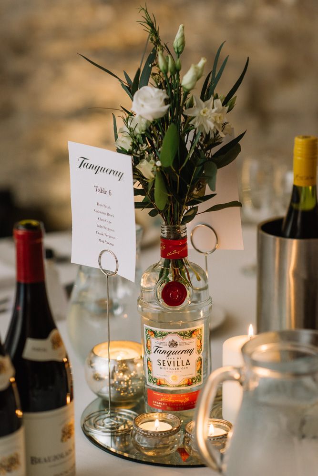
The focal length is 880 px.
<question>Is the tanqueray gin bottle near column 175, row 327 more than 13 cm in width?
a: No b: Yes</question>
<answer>a</answer>
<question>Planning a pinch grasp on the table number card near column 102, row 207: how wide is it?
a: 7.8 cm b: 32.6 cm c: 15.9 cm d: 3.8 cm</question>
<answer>a</answer>
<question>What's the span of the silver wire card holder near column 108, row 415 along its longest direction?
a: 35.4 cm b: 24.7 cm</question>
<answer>b</answer>
